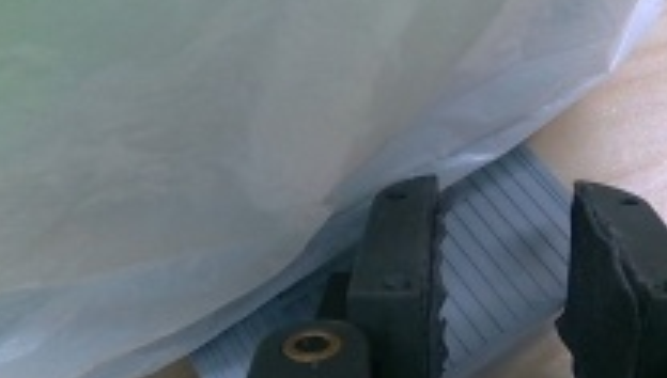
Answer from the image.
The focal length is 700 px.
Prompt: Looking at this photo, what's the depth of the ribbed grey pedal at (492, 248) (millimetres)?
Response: 115 millimetres

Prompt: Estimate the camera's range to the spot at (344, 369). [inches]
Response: 2.5 inches

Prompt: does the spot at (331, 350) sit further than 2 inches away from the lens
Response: yes

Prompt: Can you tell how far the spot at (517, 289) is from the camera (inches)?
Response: 4.3 inches

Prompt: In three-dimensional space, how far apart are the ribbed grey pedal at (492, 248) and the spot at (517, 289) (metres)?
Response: 0.009 metres

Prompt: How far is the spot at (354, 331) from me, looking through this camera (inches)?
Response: 2.7 inches

